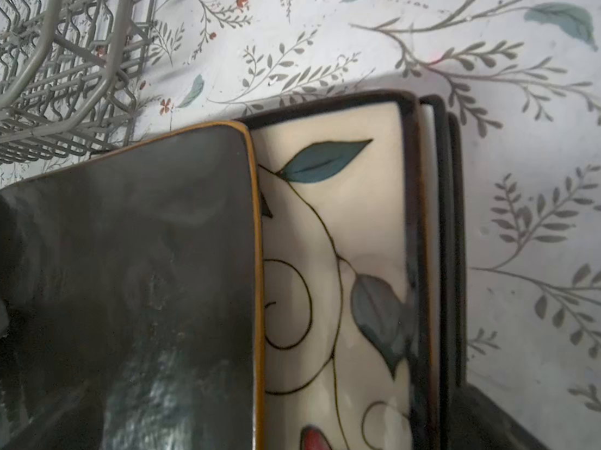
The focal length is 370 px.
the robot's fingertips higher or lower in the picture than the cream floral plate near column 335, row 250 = Lower.
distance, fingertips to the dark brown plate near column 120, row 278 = 103 millimetres.
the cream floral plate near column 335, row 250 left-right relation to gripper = Right.
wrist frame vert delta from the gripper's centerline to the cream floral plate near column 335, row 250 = 15 millimetres up.
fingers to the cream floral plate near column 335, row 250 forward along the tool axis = 45 millimetres.
